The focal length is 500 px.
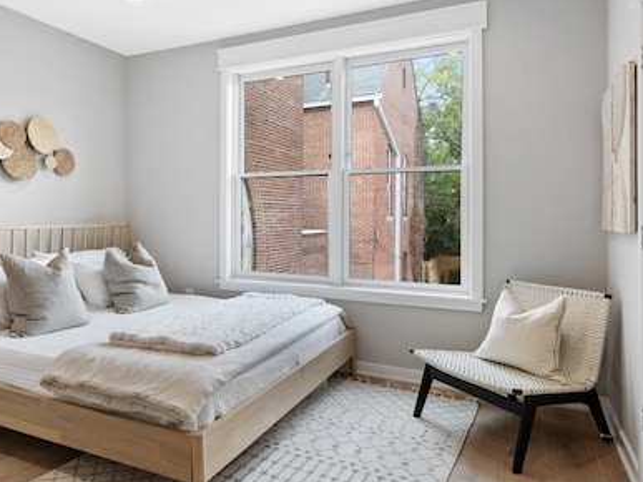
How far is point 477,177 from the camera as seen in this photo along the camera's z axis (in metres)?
3.50

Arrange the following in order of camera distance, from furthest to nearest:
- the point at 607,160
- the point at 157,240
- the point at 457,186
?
the point at 157,240
the point at 457,186
the point at 607,160

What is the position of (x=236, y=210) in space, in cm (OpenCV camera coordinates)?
(-75, -27, 429)

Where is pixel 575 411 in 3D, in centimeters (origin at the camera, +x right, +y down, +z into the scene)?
(149, 101, 336)

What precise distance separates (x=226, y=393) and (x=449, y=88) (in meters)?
2.64

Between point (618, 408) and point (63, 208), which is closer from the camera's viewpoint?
point (618, 408)

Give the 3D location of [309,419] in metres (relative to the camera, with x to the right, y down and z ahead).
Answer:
(-0.09, 1.03, 2.98)

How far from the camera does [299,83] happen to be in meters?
4.06

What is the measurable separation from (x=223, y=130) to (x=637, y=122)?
9.30ft

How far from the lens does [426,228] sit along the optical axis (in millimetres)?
3770

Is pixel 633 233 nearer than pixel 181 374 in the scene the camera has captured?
No

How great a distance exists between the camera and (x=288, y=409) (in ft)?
8.74

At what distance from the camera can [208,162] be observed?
166 inches

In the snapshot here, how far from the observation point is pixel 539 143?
3378 mm

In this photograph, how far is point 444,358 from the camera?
301 cm

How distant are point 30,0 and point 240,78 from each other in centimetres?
172

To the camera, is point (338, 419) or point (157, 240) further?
point (157, 240)

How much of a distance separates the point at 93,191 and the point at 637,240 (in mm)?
3797

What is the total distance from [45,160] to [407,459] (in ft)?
10.7

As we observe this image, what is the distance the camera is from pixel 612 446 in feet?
9.42

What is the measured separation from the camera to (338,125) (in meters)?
3.90

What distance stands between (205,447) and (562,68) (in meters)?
2.99

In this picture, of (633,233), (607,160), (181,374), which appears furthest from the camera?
(607,160)
